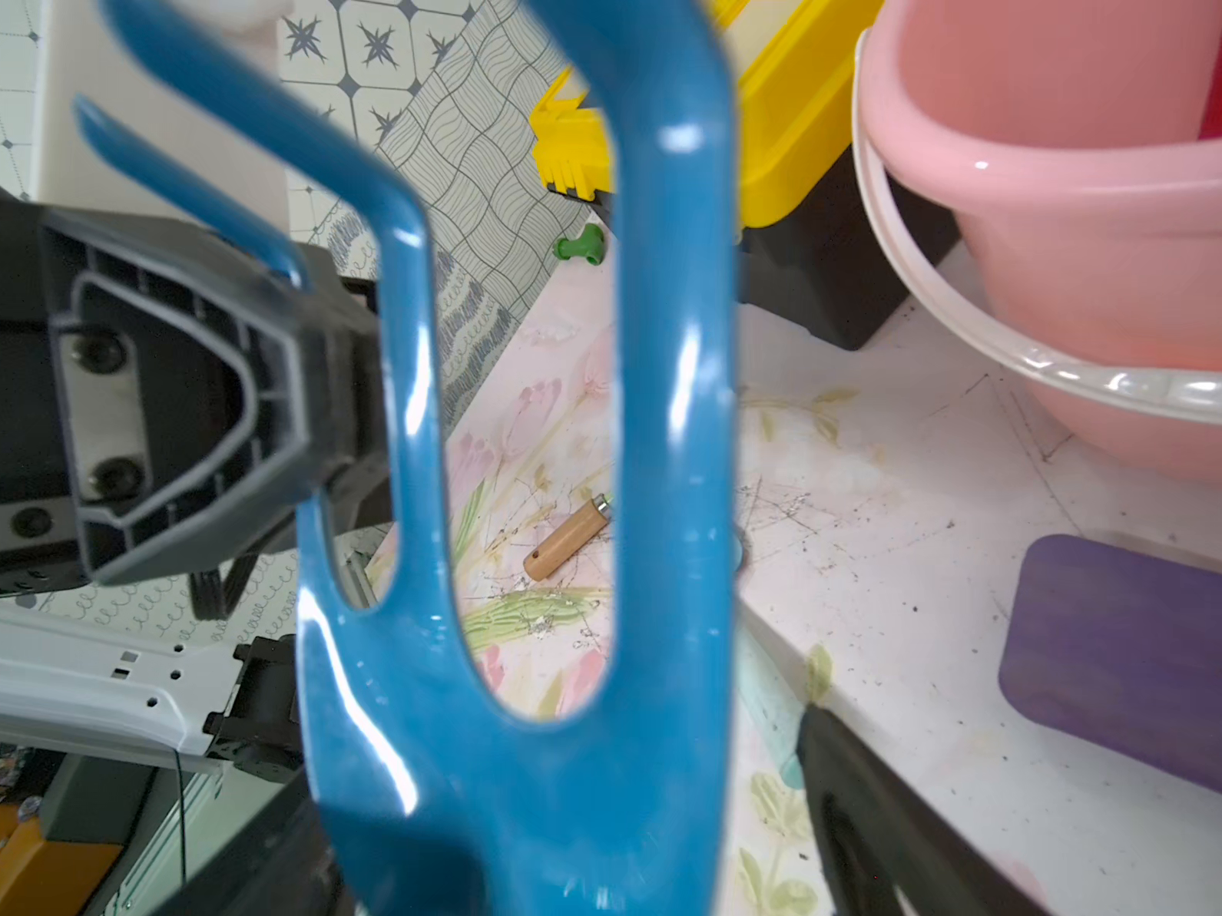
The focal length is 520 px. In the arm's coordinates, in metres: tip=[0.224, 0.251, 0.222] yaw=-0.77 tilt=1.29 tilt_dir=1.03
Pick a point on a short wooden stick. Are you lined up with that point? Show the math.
Short wooden stick: at (567, 539)
Spot straight below the gripper: (586, 744)
Error right in the image ~ -0.163 m
Error up in the image ~ 0.207 m
Image right, in the arm's axes = (cos(yaw), sin(yaw)) = (cos(-0.77), sin(-0.77)) = (0.718, -0.696)
Image up, in the arm's axes = (-sin(yaw), cos(yaw)) = (0.696, 0.718)
Move = error right * image right + error up * image up = -0.163 * (0.718, -0.696) + 0.207 * (0.696, 0.718) = (0.027, 0.262) m
New position = tip + move = (0.224, 0.251) + (0.027, 0.262) = (0.251, 0.513) m
Distance to move = sqrt(0.027**2 + 0.262**2) = 0.263 m
Lined up (within 0.02 m)? 0.263 >= 0.02, so no
